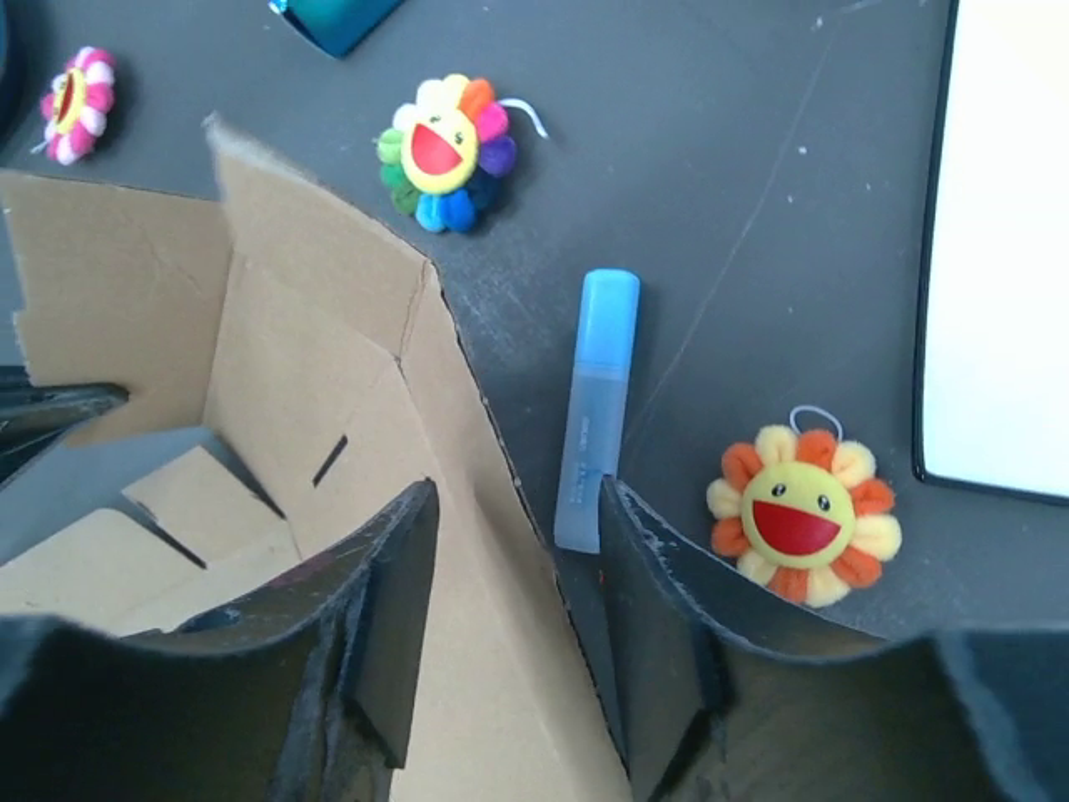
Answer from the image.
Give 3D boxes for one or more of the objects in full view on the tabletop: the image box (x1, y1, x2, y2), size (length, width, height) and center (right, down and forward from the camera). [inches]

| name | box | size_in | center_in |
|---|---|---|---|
| smiling flower plush | [377, 74, 516, 232] | [2.6, 2.6, 0.8] | [-1.5, -4.5, 12.1] |

